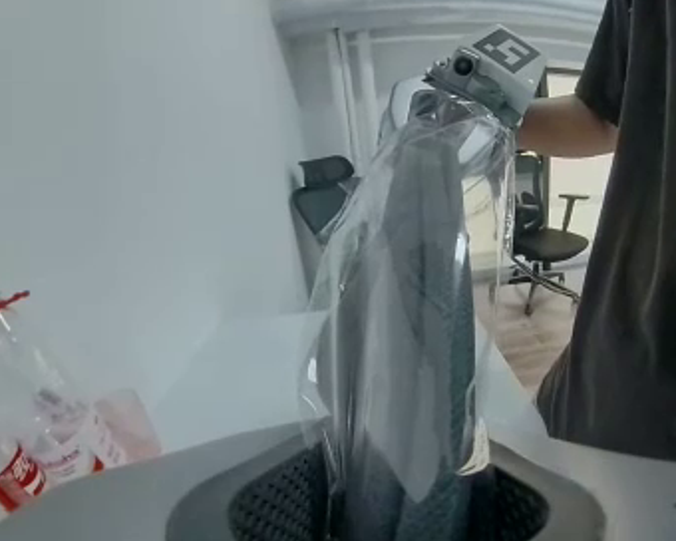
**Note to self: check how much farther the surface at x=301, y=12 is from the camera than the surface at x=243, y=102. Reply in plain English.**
The gap is 0.466 m.

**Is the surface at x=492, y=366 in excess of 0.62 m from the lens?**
no

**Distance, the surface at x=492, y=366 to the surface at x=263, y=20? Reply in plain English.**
About 1.833 m.

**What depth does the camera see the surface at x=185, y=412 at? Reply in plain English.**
It's about 0.463 m away.

